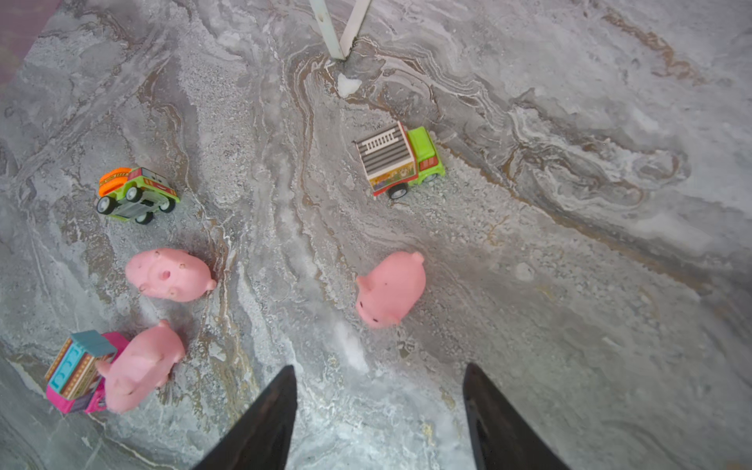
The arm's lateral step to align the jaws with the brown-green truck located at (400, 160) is 0.5 in right.
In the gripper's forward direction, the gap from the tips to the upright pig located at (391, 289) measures 2.2 in.
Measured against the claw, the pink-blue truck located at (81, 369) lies left.
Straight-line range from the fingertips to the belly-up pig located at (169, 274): 6.4 in.
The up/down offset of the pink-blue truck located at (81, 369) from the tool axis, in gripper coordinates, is 2.3 in down.
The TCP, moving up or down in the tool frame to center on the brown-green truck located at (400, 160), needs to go 2.2 in up.
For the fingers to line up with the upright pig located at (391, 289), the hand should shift 0.3 in right.
